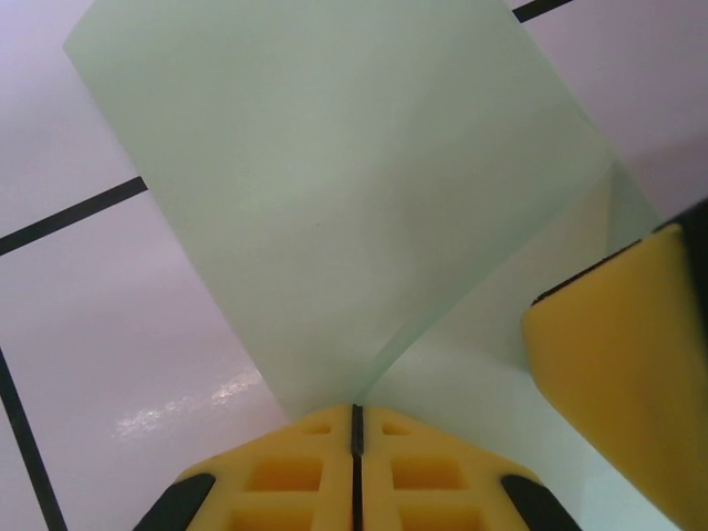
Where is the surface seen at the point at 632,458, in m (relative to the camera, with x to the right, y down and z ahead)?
(0.036, 0.024, 0.055)

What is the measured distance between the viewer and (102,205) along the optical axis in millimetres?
103

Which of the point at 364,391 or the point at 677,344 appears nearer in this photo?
the point at 677,344

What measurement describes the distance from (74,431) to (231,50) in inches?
3.80

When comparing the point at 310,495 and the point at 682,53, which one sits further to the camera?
the point at 682,53

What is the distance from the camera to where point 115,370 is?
99 mm

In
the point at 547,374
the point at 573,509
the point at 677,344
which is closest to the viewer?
the point at 677,344

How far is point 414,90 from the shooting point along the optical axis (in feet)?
0.340

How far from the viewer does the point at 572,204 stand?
0.101 meters

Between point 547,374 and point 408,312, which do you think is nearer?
point 547,374

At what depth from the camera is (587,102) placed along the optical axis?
10.3 centimetres

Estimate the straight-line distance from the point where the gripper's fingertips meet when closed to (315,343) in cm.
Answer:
2.0

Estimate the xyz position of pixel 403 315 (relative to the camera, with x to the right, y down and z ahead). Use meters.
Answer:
(0.012, 0.011, 0.099)

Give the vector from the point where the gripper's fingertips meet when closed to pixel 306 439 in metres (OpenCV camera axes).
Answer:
(-0.009, -0.005, -0.019)

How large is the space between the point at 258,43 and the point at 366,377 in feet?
0.274

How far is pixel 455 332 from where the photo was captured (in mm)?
99

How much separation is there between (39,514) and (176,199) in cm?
7.7

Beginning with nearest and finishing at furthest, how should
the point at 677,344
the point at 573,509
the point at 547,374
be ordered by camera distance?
the point at 677,344
the point at 547,374
the point at 573,509

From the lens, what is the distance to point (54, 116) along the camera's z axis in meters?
0.105

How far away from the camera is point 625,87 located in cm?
10.3

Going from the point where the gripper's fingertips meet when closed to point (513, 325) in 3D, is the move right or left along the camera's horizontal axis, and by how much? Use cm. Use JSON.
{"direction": "right", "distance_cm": 3.5}

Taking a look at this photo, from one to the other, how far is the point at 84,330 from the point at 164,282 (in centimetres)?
2.1

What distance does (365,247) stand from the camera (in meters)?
0.101

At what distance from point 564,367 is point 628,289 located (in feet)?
0.073

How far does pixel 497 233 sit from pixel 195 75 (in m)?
0.081

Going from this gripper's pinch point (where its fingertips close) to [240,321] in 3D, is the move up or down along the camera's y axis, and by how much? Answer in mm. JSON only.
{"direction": "up", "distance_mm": 22}

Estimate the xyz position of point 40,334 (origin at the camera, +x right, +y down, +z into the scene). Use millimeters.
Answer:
(-72, 15, 101)
